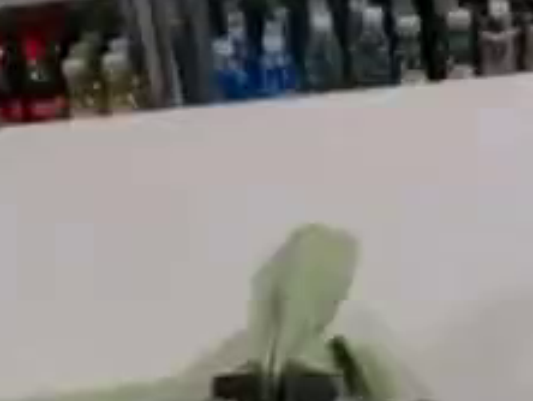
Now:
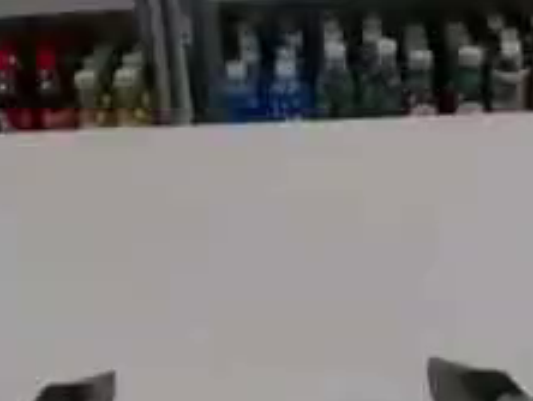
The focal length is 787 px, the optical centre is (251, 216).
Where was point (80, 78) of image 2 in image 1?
[68, 65]
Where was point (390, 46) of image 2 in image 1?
[376, 14]
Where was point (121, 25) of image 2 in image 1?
[105, 9]
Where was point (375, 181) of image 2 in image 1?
[352, 155]
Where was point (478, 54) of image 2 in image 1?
[467, 16]
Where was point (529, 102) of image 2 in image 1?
[519, 61]
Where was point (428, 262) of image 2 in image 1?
[404, 234]
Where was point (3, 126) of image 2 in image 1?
out of view
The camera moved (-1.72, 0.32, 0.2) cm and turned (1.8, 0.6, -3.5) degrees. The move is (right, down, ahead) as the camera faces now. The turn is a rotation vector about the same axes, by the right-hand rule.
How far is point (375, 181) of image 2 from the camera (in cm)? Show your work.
Match in image 1: (352, 155)
Lens distortion: small
Corrected for the turn = (352, 155) rotated by (-1.8, -0.6, 3.5) degrees = (346, 186)
Shift in x = 346 - 375 = -29 px
Pixels from centre = 346 - 251 = 95 px
Depth = (focal length · move right - pixels from centre · move ahead) / shift = (787 · (-1.72) - 95 · 0.2) / (-29) = (-1353.64 - 19) / (-29) = -1372.64 / (-29) = 47.3 cm
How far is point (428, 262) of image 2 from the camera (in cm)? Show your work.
Match in image 1: (404, 234)
Lens distortion: small
Corrected for the turn = (404, 234) rotated by (-1.8, -0.6, 3.5) degrees = (394, 268)
Shift in x = 394 - 428 = -34 px
Pixels from centre = 394 - 251 = 143 px
Depth = (focal length · move right - pixels from centre · move ahead) / shift = (787 · (-1.72) - 143 · 0.2) / (-34) = (-1353.64 - 28.6) / (-34) = -1382.24 / (-34) = 40.7 cm
